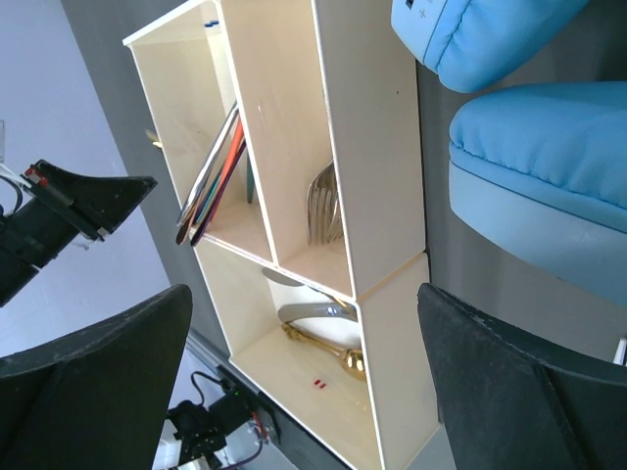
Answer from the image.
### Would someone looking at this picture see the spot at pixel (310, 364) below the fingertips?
Yes.

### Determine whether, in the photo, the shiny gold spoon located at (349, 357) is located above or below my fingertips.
The shiny gold spoon located at (349, 357) appears below the fingertips in the photo.

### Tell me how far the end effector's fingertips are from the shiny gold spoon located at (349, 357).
About 22.9 cm straight-line.

